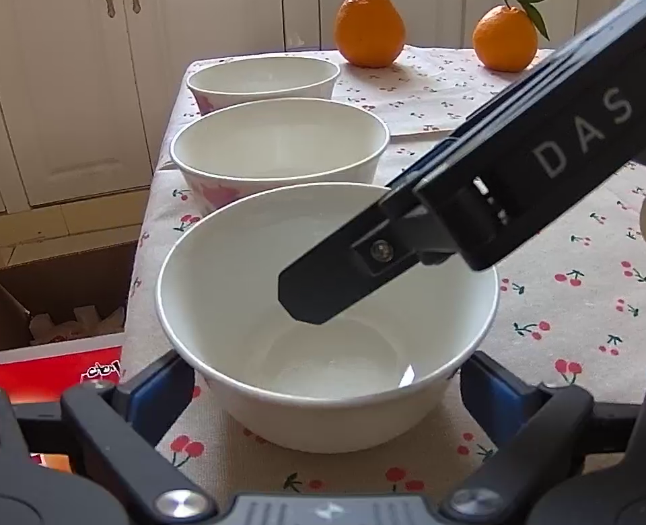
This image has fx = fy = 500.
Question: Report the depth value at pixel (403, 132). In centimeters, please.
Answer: around 39.1 cm

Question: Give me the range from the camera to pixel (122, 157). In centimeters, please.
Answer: around 121.7 cm

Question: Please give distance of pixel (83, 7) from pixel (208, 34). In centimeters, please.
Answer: around 31.7 cm

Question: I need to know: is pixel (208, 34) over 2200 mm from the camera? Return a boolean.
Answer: false

